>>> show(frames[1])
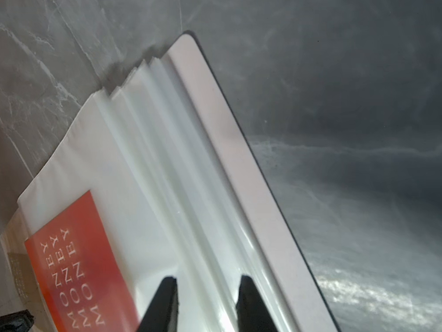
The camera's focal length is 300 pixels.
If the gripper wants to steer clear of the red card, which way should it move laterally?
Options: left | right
right

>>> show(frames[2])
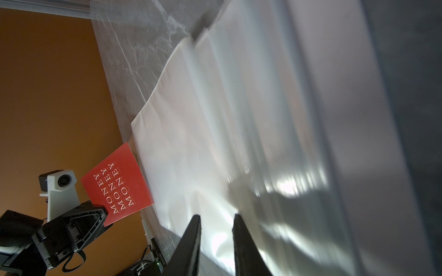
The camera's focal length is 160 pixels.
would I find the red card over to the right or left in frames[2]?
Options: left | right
left

